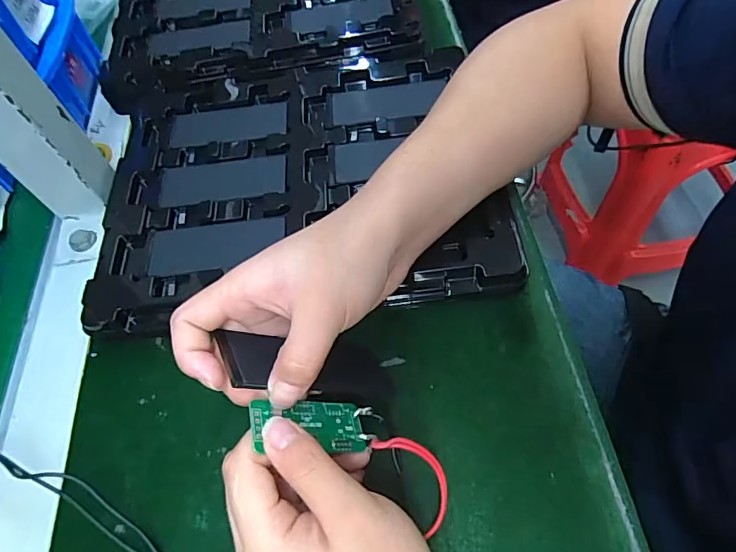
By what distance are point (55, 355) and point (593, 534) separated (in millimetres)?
328

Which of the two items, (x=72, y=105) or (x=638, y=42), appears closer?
(x=638, y=42)

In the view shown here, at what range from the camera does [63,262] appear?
0.35 m

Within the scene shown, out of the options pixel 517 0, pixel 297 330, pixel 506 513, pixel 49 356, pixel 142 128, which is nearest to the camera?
pixel 297 330

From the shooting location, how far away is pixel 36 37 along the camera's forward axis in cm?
36.9

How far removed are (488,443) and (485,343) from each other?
0.190 ft

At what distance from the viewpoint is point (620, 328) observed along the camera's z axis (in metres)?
0.49

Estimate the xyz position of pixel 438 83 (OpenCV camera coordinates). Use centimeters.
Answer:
(5.6, -15.3, 38.0)

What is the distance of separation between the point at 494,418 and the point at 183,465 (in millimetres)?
176

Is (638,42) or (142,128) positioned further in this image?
(142,128)

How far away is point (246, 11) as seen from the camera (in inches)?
17.44

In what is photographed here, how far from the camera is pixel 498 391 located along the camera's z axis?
27.2 cm

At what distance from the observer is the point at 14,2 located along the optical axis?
0.36 metres

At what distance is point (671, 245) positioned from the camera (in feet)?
3.21

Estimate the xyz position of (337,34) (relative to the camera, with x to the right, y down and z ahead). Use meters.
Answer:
(-0.026, -0.207, 0.411)

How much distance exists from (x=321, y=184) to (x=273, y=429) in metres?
0.19

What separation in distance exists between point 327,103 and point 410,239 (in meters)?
0.19

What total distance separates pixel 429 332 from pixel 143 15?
405mm

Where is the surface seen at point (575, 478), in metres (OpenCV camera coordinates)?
(0.106, 0.104, 0.245)

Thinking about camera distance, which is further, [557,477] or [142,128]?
[142,128]

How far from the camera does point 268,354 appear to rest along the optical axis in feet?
0.76

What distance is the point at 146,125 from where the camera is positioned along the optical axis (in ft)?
1.26

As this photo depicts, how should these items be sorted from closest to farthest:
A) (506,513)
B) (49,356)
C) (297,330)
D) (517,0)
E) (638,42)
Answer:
(297,330) → (506,513) → (638,42) → (49,356) → (517,0)
